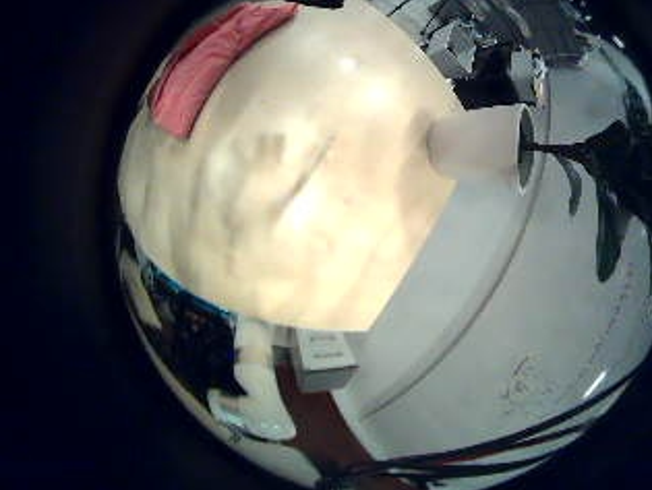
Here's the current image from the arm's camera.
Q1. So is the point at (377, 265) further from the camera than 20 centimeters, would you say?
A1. yes

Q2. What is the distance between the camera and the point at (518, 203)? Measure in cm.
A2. 31.4 centimeters

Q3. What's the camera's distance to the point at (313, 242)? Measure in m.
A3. 0.324 meters

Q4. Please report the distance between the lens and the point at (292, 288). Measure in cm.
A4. 36.4 centimeters

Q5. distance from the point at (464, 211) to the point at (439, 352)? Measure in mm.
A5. 793 millimeters

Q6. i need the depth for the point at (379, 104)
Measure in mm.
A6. 211 millimeters

